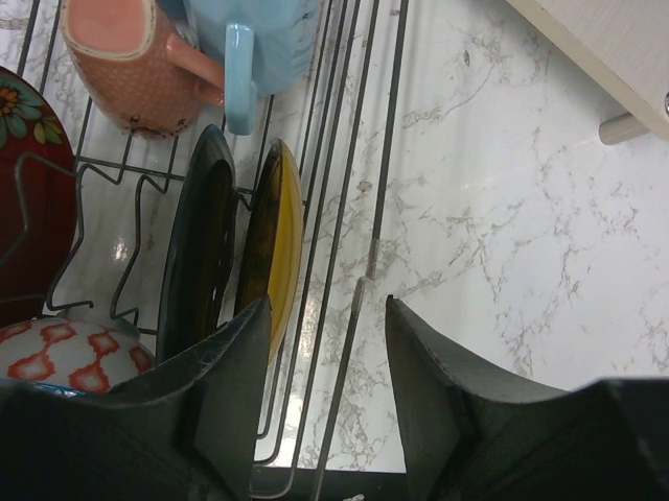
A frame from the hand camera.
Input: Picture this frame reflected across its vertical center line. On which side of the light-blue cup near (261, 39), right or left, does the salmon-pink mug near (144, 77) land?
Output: Right.
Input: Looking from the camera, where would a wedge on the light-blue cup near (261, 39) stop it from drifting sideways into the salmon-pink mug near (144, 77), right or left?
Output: Left.
